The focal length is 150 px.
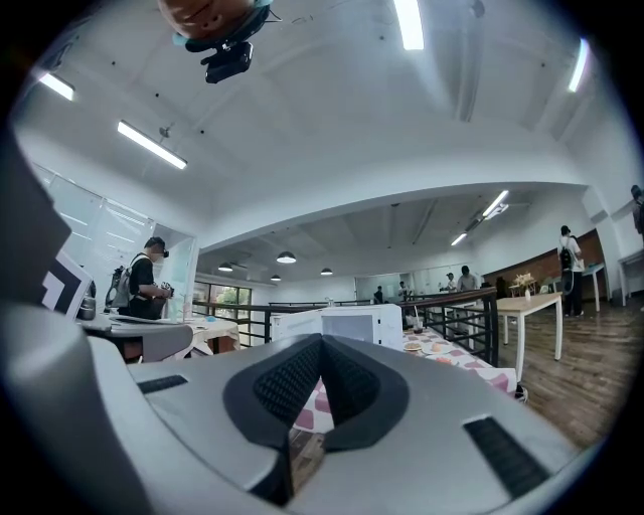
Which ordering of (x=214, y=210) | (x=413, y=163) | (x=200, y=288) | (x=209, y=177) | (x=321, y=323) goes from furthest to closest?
(x=200, y=288), (x=214, y=210), (x=209, y=177), (x=413, y=163), (x=321, y=323)

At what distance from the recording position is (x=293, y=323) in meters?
0.57

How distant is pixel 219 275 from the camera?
464.5cm

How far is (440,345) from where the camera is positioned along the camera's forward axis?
584 mm

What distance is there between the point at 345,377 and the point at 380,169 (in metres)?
1.99

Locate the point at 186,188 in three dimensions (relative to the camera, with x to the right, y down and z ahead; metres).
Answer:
(-2.783, -1.346, 2.341)

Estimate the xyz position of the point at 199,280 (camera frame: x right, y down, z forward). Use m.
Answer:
(-4.204, 0.872, 4.326)

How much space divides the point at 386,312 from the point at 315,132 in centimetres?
233.5

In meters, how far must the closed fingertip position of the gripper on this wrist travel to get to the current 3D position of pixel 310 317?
0.67

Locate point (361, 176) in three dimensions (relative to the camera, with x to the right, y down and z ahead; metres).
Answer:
(0.459, -0.935, 1.681)

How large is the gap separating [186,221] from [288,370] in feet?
12.13

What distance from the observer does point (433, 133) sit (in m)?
1.38

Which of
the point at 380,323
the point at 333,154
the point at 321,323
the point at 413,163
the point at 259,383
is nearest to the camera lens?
the point at 259,383

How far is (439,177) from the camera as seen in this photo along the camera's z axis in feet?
4.37

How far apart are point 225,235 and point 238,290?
9.736 ft

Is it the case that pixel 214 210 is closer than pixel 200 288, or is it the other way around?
pixel 214 210

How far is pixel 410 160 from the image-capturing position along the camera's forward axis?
148.2 cm

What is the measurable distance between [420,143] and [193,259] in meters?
4.34

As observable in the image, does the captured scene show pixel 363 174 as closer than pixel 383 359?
No

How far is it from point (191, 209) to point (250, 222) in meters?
1.65

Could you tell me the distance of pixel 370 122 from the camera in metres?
1.63

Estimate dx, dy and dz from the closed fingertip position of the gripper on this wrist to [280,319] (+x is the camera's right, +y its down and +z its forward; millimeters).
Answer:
(-143, 173, 390)

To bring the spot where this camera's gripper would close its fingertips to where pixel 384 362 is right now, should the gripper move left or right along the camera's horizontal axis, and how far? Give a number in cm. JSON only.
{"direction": "right", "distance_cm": 3.7}

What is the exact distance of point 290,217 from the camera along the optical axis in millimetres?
1949

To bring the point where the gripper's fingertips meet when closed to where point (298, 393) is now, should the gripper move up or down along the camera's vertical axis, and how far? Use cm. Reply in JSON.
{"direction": "down", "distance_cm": 3.4}

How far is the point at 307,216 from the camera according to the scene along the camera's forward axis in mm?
1919

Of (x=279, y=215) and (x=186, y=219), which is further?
(x=186, y=219)
